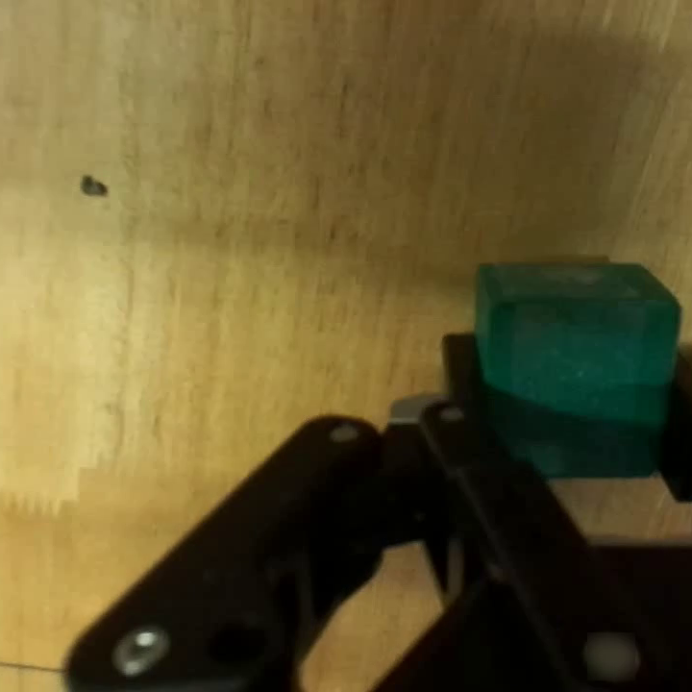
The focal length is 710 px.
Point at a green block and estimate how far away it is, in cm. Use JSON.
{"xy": [577, 369], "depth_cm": 14.0}
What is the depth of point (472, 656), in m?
0.08
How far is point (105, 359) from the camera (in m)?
0.18
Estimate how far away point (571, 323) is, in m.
0.14
